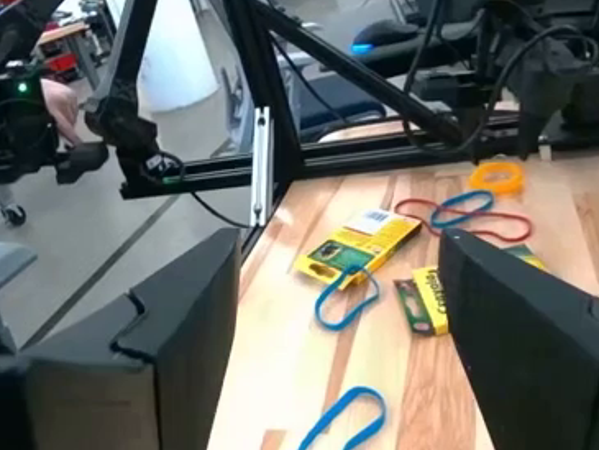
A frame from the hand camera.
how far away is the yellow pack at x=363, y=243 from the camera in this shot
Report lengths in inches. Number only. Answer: 19.9
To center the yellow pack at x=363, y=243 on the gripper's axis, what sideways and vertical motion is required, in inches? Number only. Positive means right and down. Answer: (+2.3, +7.8)
